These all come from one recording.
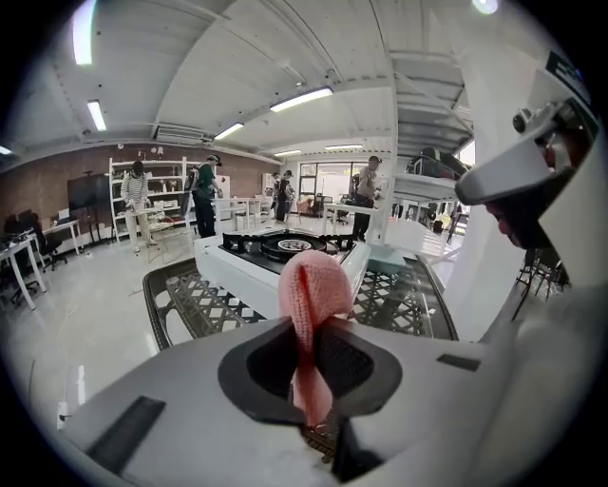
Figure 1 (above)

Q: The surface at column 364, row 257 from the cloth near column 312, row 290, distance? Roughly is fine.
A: 8 inches
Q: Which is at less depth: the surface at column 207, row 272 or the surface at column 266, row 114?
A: The surface at column 207, row 272
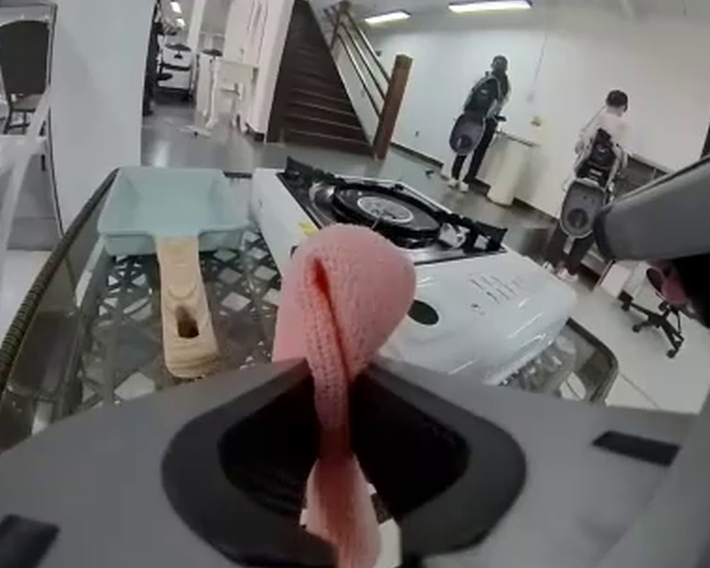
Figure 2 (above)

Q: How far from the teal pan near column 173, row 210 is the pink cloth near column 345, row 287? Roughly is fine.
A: 15 inches
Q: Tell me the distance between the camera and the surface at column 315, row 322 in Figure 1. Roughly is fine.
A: 4 inches
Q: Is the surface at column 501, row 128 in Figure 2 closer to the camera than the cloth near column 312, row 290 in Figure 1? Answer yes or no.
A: No
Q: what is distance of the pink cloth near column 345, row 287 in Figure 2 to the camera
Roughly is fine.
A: 4 inches
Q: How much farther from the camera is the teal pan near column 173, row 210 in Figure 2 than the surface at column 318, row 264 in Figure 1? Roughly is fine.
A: 10 inches
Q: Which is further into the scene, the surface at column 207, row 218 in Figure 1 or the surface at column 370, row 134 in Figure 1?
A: The surface at column 370, row 134 in Figure 1
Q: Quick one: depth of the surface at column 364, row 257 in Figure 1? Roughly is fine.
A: 11 inches
